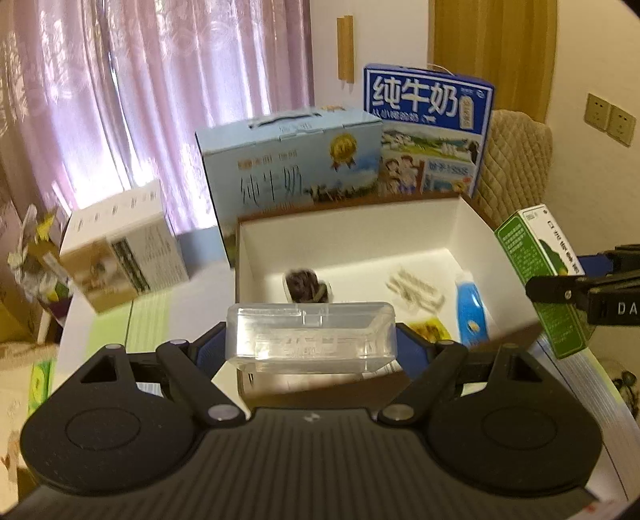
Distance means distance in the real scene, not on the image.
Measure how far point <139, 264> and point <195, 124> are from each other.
100.4 centimetres
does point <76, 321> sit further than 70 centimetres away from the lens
No
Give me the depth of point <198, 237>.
54.3 centimetres
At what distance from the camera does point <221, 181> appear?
37.6 centimetres
